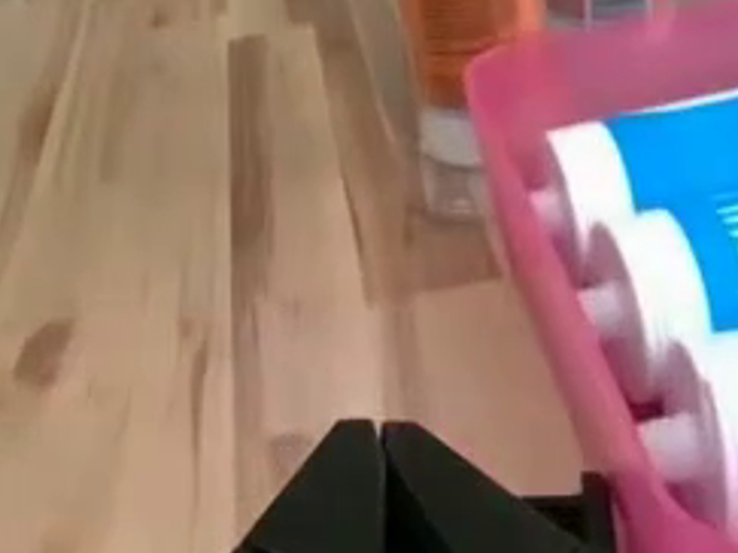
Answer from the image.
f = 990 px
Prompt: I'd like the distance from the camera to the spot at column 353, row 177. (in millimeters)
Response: 373 mm

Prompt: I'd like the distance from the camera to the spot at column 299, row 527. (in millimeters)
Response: 76 mm

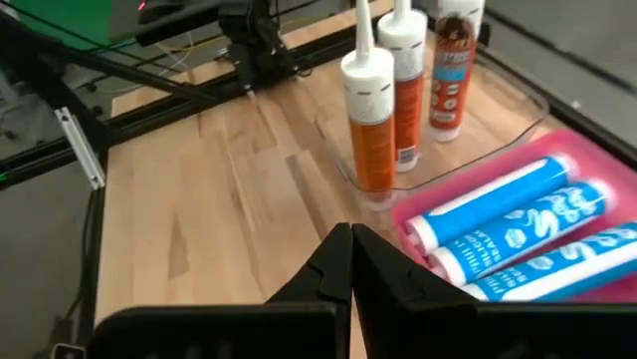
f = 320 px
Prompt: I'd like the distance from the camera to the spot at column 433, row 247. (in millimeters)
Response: 362 mm

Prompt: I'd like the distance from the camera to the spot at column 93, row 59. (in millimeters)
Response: 531 mm

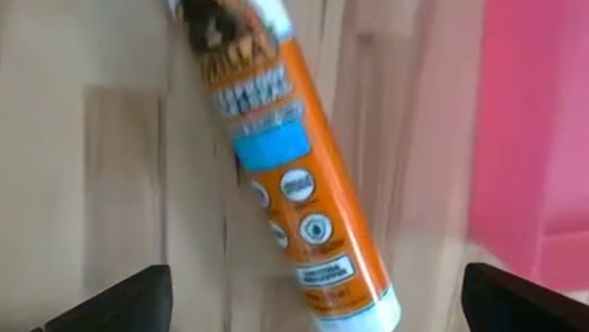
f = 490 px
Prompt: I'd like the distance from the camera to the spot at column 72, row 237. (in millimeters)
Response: 243 mm

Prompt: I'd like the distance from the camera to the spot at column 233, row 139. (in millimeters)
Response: 232 mm

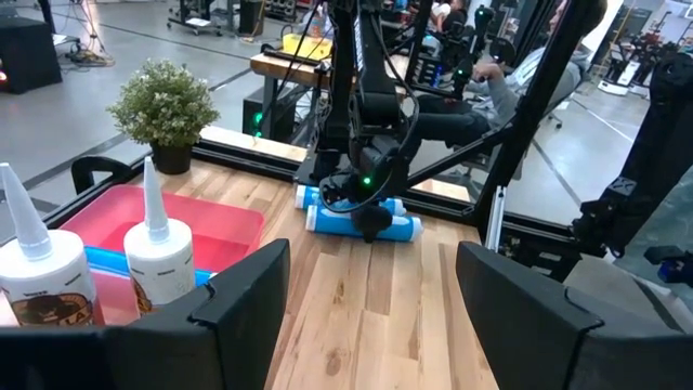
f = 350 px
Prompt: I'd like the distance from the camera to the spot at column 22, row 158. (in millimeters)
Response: 2051 mm

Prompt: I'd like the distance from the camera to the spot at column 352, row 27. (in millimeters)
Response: 603 mm

